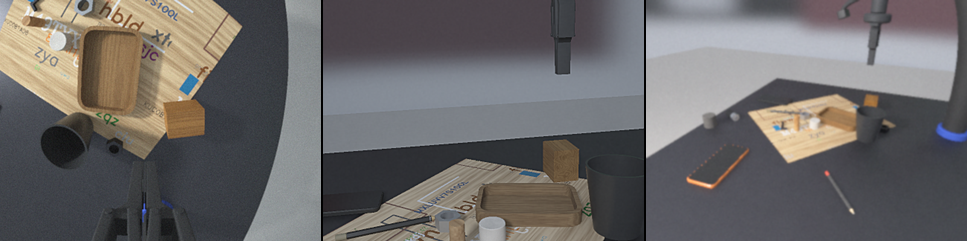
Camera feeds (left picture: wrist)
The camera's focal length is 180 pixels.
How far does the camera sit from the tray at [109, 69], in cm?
Approx. 30.6 cm.
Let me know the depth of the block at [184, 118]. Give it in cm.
Approx. 29.3 cm.
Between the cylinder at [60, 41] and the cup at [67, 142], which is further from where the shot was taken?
The cup.
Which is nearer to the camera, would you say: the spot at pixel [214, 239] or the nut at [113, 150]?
The nut at [113, 150].
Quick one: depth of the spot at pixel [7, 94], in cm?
Approx. 30.2 cm.
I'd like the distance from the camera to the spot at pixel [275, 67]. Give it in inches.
Approx. 13.0 in.
